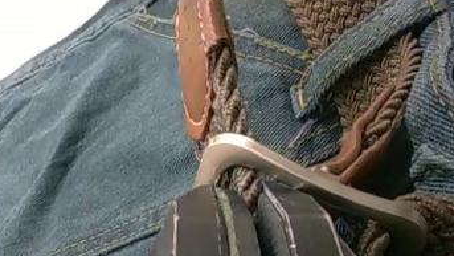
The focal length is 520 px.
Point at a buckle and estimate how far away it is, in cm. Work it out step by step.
Location: (310, 179)
Edges: (202, 155), (426, 227)
Size in the image = √((426 - 202)² + (227 - 155)²) = 235 px
Real size ≈ 4.6 cm
Distance from the camera = focal length × real size / size in the image = 520 × 4.6 / 235 = 10.2 cm
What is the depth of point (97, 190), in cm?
24.2
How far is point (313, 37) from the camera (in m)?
0.180
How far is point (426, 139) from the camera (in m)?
0.130
